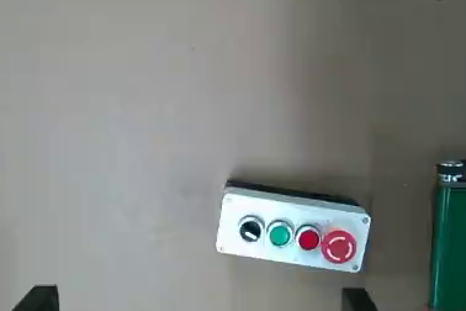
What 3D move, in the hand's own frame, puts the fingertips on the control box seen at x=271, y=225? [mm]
right: 50 / down: 93 / forward: 375
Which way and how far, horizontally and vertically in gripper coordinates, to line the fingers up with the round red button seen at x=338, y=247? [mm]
right: 123 / down: 114
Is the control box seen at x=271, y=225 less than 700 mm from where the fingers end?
Yes
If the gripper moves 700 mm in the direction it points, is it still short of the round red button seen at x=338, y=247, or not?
No
